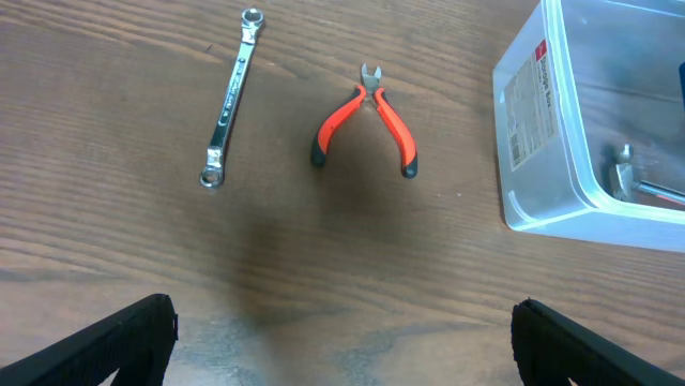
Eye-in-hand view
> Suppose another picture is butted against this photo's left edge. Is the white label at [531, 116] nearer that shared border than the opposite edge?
No.
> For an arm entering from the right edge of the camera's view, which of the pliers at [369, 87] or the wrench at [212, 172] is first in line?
The pliers.
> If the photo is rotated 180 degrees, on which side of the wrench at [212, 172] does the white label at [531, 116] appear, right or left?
Left.
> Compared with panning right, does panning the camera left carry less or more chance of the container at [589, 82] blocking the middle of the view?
Less.
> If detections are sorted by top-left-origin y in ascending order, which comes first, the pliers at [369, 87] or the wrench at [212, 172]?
The pliers.
